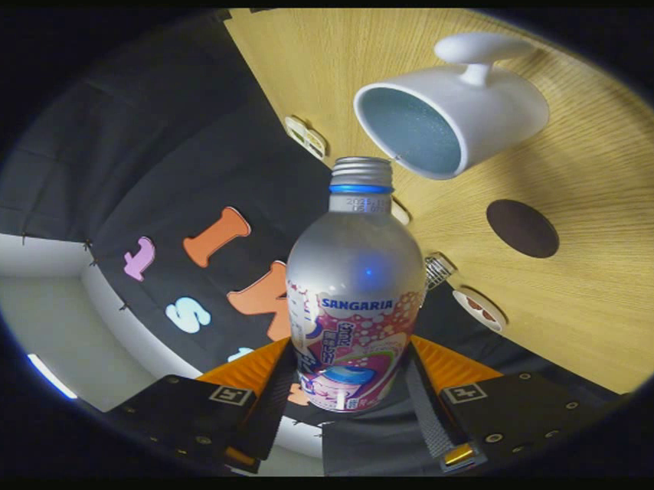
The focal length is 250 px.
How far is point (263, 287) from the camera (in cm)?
88.5
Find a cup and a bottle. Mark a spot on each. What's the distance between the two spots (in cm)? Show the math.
Cup: pixel (458, 116), depth ≈ 7.6 cm
Bottle: pixel (356, 296), depth ≈ 9.1 cm
Gap in the image plane ≈ 8.9 cm
Depth gap = 9.1 - 7.6 = 1.5 cm
Distance = sqrt(gap in the image plane^2 + depth gap^2) = sqrt(8.9^2 + 1.5^2) = 9.0 cm
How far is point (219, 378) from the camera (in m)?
0.088
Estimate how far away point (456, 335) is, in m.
0.948
